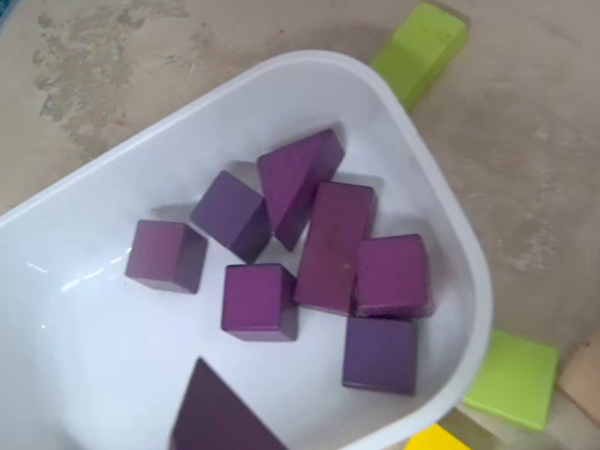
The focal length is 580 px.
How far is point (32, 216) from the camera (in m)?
0.30
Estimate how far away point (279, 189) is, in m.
0.29
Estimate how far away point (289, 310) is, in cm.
27.8
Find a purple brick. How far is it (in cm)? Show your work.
Location: (293, 168)
Edges: (257, 161), (316, 192)
Apparent size = sqrt((316 - 257)**2 + (192 - 161)**2) = 67 px
Real size ~ 3.4 cm
Distance = focal length * real size / apparent size = 580 * 3.4 / 67 = 29.4 cm
